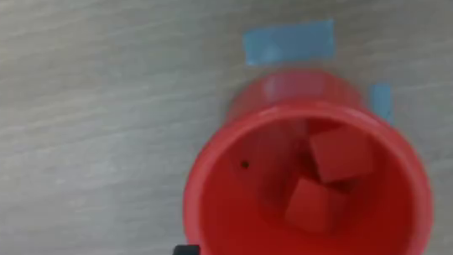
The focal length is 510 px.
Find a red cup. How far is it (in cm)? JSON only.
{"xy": [241, 184], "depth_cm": 26.1}
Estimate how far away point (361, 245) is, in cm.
22.6
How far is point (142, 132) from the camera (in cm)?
27.2
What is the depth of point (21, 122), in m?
0.274
